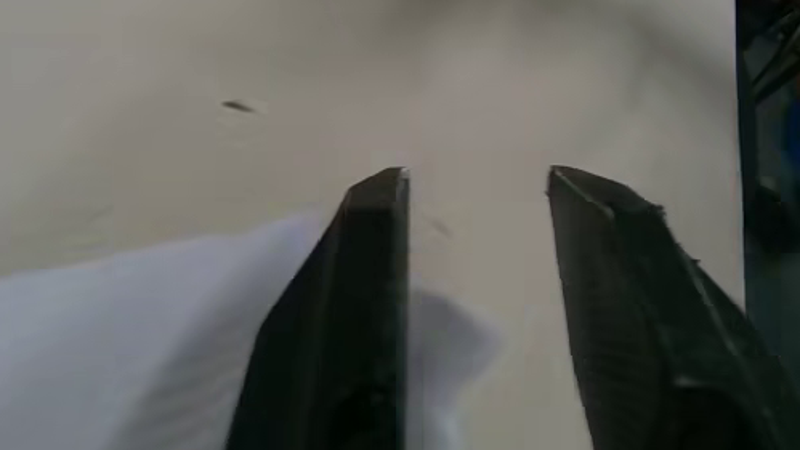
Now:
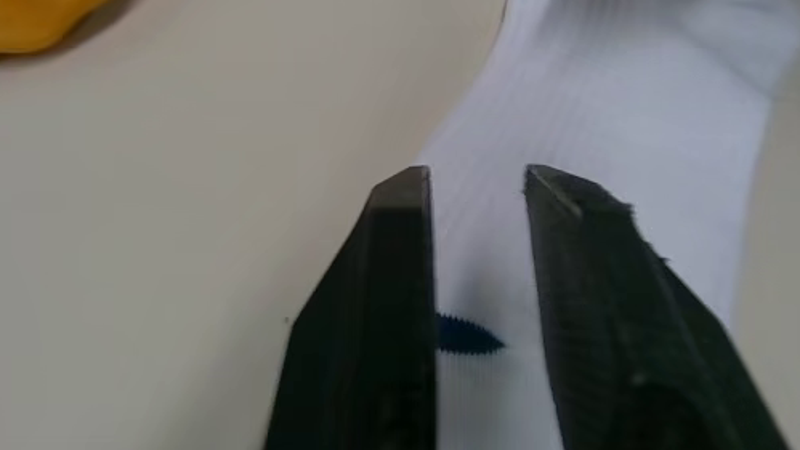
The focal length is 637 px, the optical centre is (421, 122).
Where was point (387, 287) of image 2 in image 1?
on the gripper
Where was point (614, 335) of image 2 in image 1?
on the gripper
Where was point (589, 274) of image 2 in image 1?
on the gripper
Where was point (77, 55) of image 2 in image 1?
out of view
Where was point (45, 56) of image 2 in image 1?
out of view
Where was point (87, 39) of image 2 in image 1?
out of view
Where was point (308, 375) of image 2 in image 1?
on the gripper
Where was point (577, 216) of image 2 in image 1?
on the gripper
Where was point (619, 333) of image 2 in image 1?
on the gripper
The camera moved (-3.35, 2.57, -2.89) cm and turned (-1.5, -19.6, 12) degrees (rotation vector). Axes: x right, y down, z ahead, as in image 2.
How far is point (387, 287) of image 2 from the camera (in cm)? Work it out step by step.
In image 1: it moves with the camera, so can't triangulate
Depth by eye ≈ 6.8 cm
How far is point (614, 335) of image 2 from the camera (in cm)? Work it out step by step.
In image 1: it moves with the camera, so can't triangulate
Depth by eye ≈ 6.3 cm
